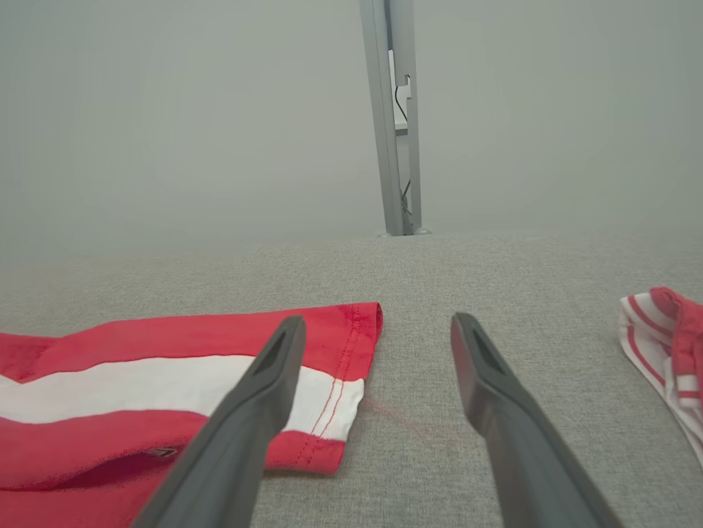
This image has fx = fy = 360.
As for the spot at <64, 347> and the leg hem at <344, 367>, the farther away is the spot at <64, 347>.
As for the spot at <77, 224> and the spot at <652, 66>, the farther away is the spot at <77, 224>.
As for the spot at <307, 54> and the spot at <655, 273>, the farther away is the spot at <307, 54>.
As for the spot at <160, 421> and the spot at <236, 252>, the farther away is the spot at <236, 252>.
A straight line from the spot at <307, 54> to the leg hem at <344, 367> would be 54.7 centimeters long.
